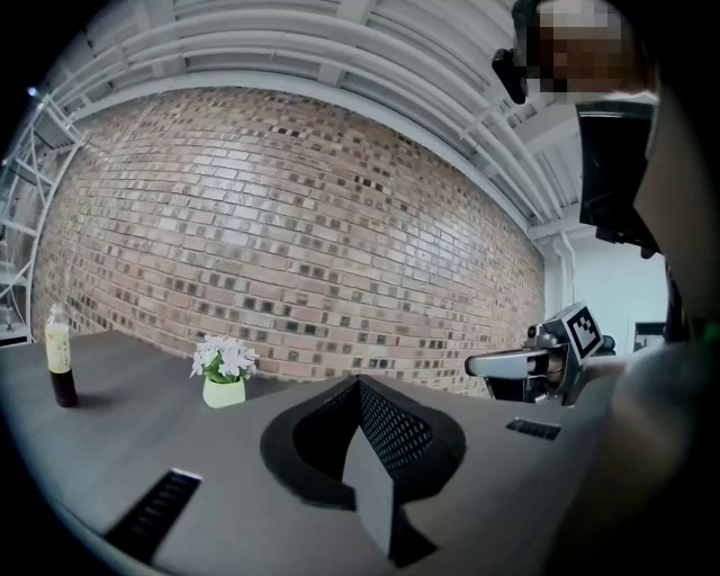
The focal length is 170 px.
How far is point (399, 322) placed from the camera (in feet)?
2.75

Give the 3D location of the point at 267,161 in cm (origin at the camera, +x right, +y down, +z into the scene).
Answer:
(-45.0, -61.0, 65.3)

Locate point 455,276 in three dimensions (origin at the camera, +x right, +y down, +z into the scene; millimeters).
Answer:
(610, -70, 1009)

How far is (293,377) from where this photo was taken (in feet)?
2.12

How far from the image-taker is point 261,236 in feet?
2.10

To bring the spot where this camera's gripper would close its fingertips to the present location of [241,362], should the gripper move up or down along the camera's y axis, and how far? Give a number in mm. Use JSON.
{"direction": "down", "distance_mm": 145}

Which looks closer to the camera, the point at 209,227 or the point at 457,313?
the point at 209,227

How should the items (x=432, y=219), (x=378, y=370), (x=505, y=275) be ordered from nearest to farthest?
(x=378, y=370) → (x=432, y=219) → (x=505, y=275)

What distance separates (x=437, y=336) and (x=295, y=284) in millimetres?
819

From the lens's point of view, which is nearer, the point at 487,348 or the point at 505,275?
the point at 487,348

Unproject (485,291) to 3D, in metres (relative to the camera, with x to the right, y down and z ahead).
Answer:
(0.961, 0.038, 1.132)

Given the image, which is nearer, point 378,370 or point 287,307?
point 287,307

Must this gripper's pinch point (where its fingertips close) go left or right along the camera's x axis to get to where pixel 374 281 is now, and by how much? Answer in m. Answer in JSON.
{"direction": "right", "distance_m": 0.058}

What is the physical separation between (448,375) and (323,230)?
1123mm

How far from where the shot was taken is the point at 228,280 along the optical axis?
58.4cm

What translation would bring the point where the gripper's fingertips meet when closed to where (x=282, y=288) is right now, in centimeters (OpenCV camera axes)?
(-32.4, -4.7, 55.0)

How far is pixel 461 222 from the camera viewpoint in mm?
1083

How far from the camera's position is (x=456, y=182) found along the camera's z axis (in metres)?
1.12

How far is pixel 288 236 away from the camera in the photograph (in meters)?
0.68

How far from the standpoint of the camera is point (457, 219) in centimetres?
106.8

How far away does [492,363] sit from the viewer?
0.14m

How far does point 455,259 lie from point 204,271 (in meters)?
1.34

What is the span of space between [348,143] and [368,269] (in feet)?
2.48

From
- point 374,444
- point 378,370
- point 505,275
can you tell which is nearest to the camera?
point 374,444

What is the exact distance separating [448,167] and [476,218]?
0.48m

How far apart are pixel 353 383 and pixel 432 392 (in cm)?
4.8

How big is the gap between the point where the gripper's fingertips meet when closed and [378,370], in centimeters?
76.7
